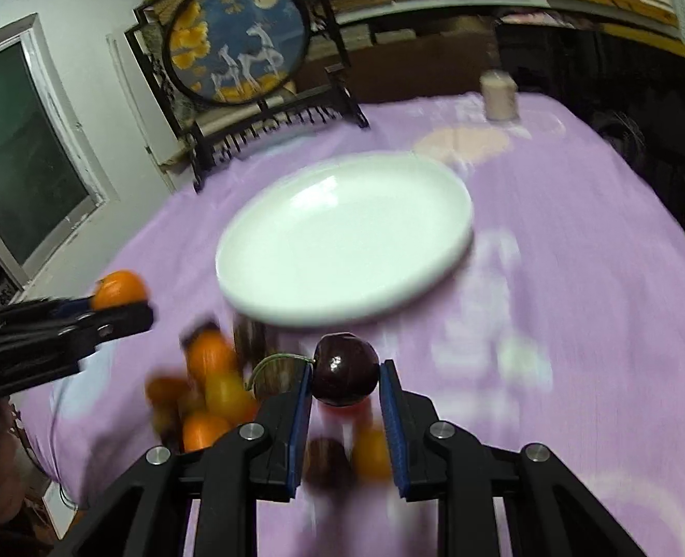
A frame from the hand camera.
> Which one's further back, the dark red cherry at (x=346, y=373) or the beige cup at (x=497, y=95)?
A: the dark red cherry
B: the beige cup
B
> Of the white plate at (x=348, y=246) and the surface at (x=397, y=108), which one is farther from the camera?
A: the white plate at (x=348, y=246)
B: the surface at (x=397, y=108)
B
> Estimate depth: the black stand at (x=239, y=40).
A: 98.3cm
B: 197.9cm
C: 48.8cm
C
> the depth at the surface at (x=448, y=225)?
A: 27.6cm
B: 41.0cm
A
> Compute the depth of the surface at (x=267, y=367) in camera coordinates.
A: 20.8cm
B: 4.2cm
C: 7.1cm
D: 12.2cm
A
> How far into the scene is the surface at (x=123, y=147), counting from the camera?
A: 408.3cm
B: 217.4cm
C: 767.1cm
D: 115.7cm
D
